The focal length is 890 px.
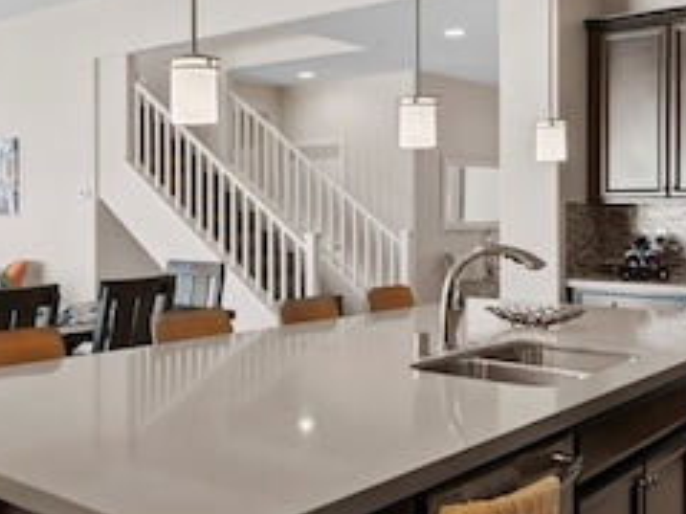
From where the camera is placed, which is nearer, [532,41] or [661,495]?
[661,495]

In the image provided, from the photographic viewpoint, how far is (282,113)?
10490 millimetres

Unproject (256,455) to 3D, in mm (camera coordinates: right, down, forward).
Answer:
(-157, 341, 1548)

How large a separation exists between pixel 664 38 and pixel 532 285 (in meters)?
1.63

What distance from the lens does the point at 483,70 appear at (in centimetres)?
904

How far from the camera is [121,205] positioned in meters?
7.67

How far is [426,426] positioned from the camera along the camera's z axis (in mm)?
1799

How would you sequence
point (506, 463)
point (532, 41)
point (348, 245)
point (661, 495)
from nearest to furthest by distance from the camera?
point (506, 463), point (661, 495), point (532, 41), point (348, 245)

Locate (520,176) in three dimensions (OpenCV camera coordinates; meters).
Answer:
(1.03, -0.49, 5.51)

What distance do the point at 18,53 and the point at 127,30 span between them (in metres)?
1.73

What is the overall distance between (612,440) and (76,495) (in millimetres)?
1421

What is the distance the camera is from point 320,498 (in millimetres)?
1336

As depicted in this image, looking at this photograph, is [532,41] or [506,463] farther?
[532,41]

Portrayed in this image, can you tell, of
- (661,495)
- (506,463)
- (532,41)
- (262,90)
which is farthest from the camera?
(262,90)

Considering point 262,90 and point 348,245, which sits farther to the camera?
point 262,90

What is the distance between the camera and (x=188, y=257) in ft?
24.0

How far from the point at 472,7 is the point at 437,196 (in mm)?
3750

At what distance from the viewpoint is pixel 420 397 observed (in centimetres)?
208

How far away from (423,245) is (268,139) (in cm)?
209

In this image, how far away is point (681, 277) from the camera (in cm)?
581

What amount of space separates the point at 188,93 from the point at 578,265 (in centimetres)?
366

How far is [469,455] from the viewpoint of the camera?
1649mm

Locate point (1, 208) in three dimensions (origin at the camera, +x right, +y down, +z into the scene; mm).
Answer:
(-3518, -500, 8671)
